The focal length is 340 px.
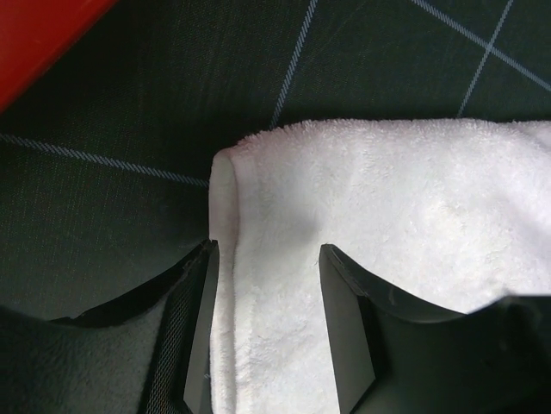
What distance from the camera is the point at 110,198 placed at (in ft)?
0.450

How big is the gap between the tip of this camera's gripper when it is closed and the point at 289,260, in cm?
2.0

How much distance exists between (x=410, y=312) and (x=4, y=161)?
5.53 inches

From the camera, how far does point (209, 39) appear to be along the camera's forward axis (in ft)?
0.427

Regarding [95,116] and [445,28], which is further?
[445,28]

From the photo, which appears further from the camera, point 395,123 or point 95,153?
point 395,123

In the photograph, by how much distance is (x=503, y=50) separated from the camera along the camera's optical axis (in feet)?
0.600

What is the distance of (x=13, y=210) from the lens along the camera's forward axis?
0.126 meters

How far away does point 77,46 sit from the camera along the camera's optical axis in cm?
11.6

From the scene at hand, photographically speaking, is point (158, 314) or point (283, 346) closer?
point (158, 314)

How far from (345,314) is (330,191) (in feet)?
0.235

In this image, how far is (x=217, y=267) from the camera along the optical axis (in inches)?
5.63

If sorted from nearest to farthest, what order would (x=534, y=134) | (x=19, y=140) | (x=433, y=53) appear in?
(x=19, y=140)
(x=433, y=53)
(x=534, y=134)

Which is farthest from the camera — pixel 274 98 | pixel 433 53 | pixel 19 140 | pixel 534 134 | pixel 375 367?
pixel 534 134

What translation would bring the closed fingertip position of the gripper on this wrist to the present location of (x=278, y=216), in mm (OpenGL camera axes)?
(4, 15, -5)

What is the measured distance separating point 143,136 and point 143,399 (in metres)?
0.097

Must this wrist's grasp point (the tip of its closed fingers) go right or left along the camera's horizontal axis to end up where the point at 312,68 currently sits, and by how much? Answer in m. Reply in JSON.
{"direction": "right", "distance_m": 0.019}

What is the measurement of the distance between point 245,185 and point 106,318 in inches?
3.41

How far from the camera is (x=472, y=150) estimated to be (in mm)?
182

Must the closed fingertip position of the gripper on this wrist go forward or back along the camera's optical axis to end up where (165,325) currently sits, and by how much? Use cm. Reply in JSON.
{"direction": "back", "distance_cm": 7.4}

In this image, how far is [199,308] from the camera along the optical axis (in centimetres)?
10.8

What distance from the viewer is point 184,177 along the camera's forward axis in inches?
5.72

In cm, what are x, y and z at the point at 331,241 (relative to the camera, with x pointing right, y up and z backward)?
(2.7, -1.6, -17.0)

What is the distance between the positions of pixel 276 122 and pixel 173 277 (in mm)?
84

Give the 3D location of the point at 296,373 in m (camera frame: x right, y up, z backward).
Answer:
(0.012, -0.095, -0.196)

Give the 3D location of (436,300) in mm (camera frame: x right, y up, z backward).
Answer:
(103, -59, -217)

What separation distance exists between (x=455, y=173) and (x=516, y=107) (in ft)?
0.216
